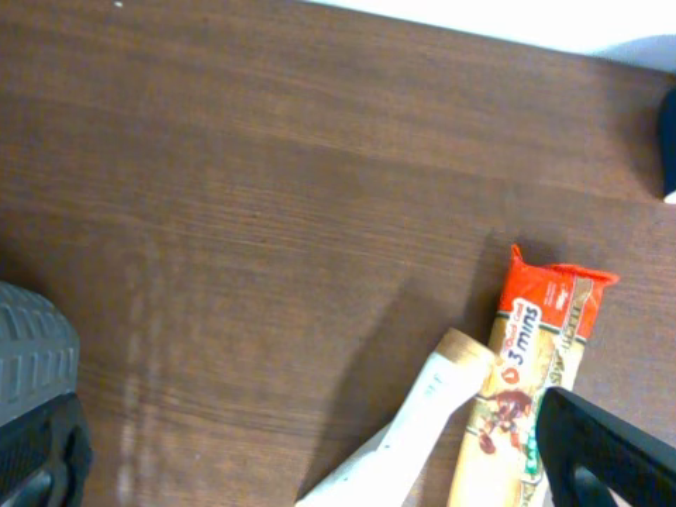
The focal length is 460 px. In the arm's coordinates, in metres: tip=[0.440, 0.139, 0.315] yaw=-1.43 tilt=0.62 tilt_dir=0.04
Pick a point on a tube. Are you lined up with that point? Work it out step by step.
Tube: at (372, 480)
Going straight down, the gripper lands at: (286, 347)
Gap right in the image ≈ 0.077 m
Gap up in the image ≈ -0.114 m
Image right, in the arm's axes = (cos(yaw), sin(yaw)) = (cos(-1.43), sin(-1.43)) = (0.140, -0.990)
Image up, in the arm's axes = (-sin(yaw), cos(yaw)) = (0.990, 0.140)
Move = gap right × image right + gap up × image up = 0.077 × (0.140, -0.990) + (-0.114) × (0.990, 0.140) = (-0.102, -0.092) m
New position = tip + move = (0.440, 0.139) + (-0.102, -0.092) = (0.338, 0.047) m
Distance to move = √((-0.102)² + (-0.092)²) = 0.137 m
Lined up (within 0.02 m)? 0.137 ≥ 0.02, so no
